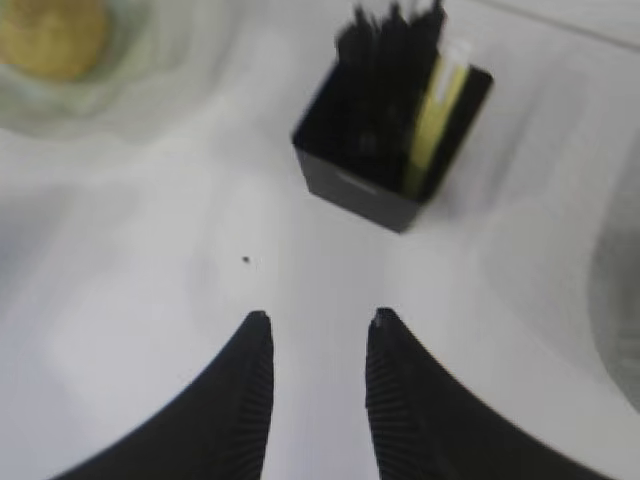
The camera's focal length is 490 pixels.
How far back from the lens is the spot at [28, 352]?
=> Its depth is about 332 millimeters.
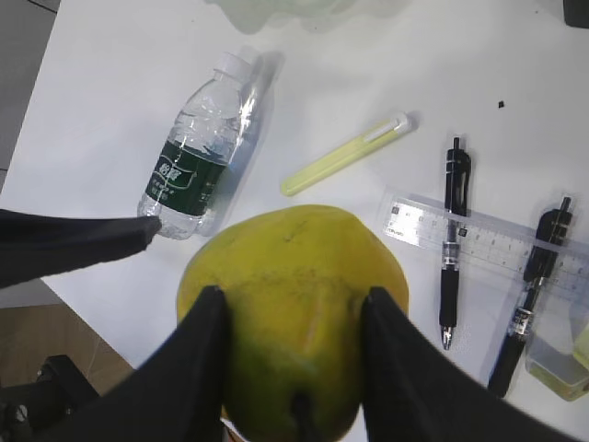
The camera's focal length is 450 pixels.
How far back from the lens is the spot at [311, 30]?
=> Its depth is about 417 millimeters.
